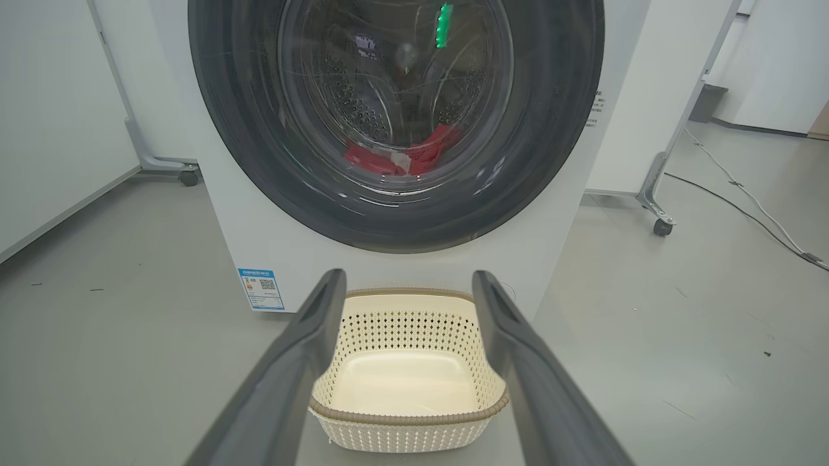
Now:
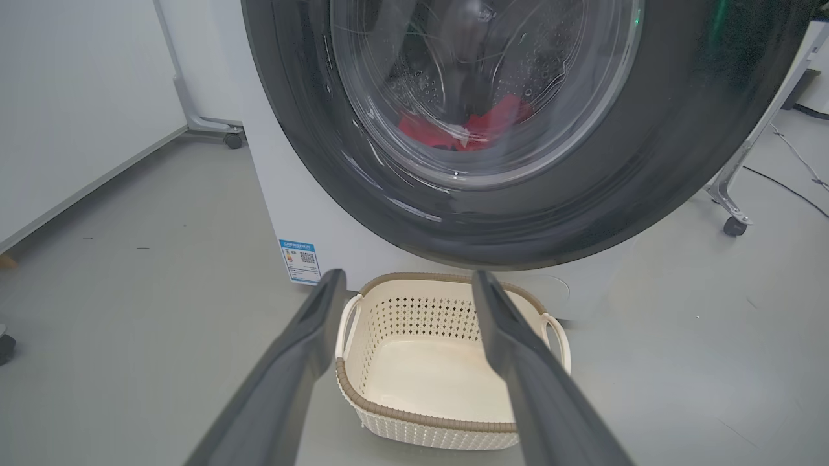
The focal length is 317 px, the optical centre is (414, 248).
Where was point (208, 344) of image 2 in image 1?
[170, 381]
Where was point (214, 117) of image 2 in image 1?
[168, 156]
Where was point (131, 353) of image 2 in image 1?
[88, 397]
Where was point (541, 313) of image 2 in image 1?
hidden
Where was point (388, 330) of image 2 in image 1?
[351, 347]
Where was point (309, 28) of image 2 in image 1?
[261, 73]
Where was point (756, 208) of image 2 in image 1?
[681, 210]
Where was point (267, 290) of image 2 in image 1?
[230, 321]
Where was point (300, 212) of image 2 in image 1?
[260, 240]
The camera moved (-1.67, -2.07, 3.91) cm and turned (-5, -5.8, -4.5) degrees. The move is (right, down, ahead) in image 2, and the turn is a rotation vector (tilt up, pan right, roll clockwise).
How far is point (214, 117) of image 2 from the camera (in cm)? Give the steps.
In image 1: (168, 156)
Lens distortion: small
Without the rotation = (168, 156) rotated by (5, 5.8, 4.5) degrees = (218, 115)
Parallax in x = 218 - 214 = 4 px, too small to triangulate
Depth ≈ 114.3 cm
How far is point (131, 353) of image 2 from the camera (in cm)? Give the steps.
In image 1: (88, 397)
Lens distortion: too large to triangulate
Depth ≈ 53.5 cm
